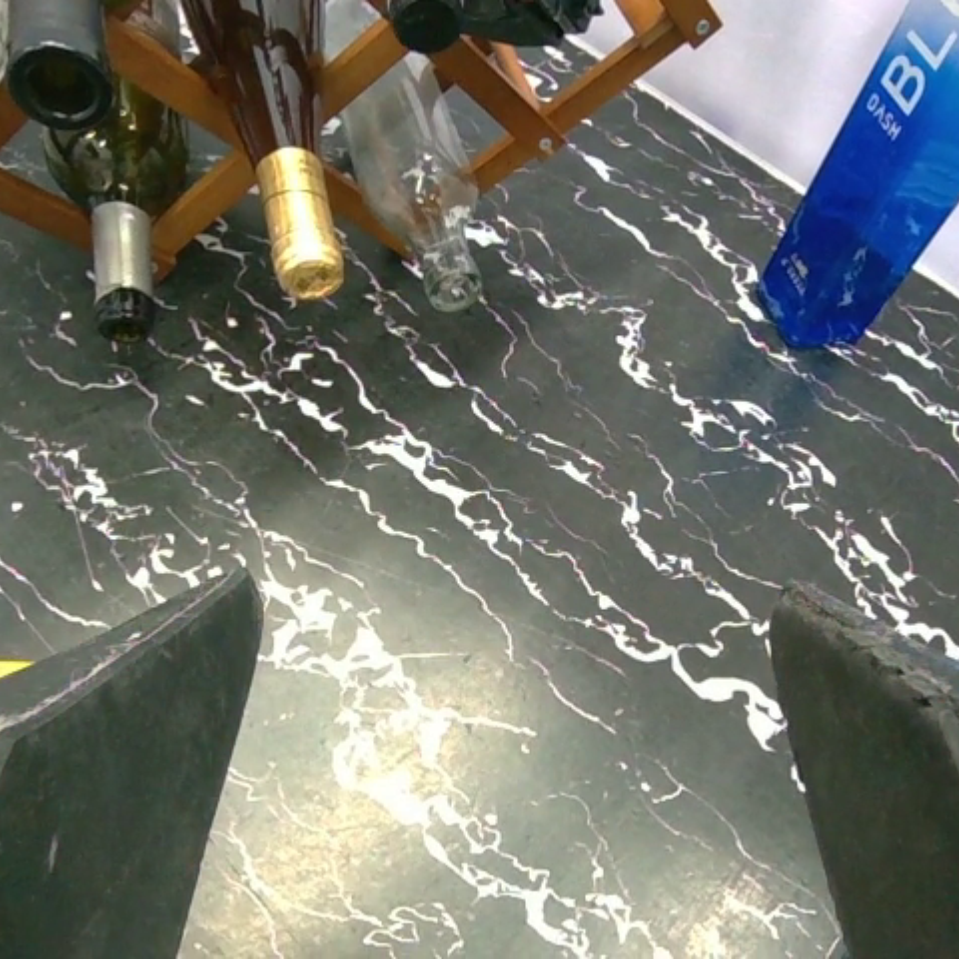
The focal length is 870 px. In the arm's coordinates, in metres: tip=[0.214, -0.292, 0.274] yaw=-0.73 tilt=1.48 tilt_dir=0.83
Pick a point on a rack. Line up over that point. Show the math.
Rack: at (198, 190)
Spot straight below the gripper: (402, 873)
Offset right in the picture: about -0.144 m
Offset up in the picture: about 0.333 m
Picture right, in the arm's axes = (cos(yaw), sin(yaw)) = (cos(-0.73), sin(-0.73)) = (0.745, -0.667)
Picture up, in the arm's axes = (-sin(yaw), cos(yaw)) = (0.667, 0.745)
Move = offset right * picture right + offset up * picture up = -0.144 * (0.745, -0.667) + 0.333 * (0.667, 0.745) = (0.115, 0.344) m
New position = tip + move = (0.214, -0.292) + (0.115, 0.344) = (0.329, 0.052) m
Length of the move = sqrt(0.115^2 + 0.344^2) = 0.363 m
Lined up already (within 0.02 m)? 0.363 >= 0.02, so no
